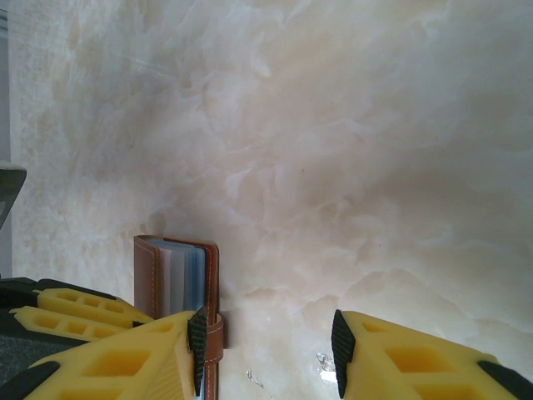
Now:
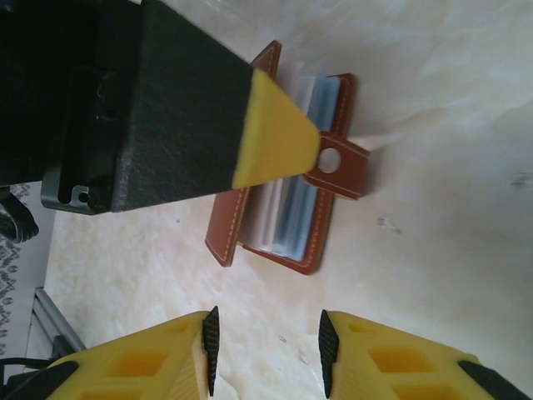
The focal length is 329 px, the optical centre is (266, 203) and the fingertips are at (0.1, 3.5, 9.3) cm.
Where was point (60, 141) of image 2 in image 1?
out of view
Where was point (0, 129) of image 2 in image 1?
out of view
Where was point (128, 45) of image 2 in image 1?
out of view
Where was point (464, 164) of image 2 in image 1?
[290, 339]
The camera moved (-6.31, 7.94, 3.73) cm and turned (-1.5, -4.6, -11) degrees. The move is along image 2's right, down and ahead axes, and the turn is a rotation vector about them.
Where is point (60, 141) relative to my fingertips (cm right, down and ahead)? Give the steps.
In image 1: out of view, so can't triangulate
Estimated depth ≈ 9.1 cm
Right of the camera = (x - centre x) · depth / focal length = (60 - 266) · 9.1 / 329 = -5.7 cm
Down from the camera = (y - centre y) · depth / focal length = (141 - 203) · 9.1 / 329 = -1.7 cm
From the fingertips = (right, down, depth) - fingertips = (-5.7, -1.7, 9.1) - (0.1, 3.5, 9.3) = (-5.8, -5.2, -0.2) cm
Would the fingertips close on that exact spot? no
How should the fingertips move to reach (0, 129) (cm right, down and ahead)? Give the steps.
In image 1: out of view, so can't triangulate
Estimated depth ≈ 8.0 cm
Right of the camera = (x - centre x) · depth / focal length = (0 - 266) · 8.0 / 329 = -6.5 cm
Down from the camera = (y - centre y) · depth / focal length = (129 - 203) · 8.0 / 329 = -1.8 cm
From the fingertips = (right, down, depth) - fingertips = (-6.5, -1.8, 8.0) - (0.1, 3.5, 9.3) = (-6.6, -5.3, -1.3) cm
Would the fingertips close on that exact spot? no
